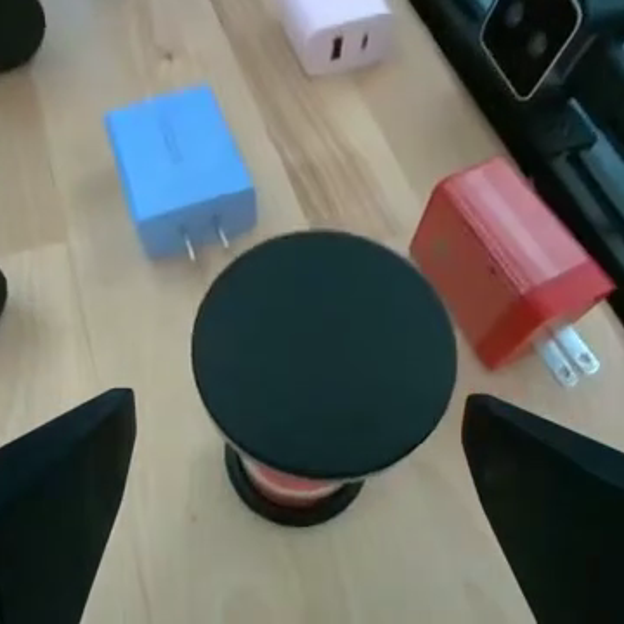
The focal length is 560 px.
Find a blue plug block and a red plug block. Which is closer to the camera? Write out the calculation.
Blue plug block: pixel (188, 182), depth ≈ 20.2 cm
Red plug block: pixel (519, 279), depth ≈ 16.4 cm
Comparison: 16.4 < 20.2
Answer: red plug block
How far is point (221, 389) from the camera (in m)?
0.092
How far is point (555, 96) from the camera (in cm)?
22.3
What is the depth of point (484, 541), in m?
0.176
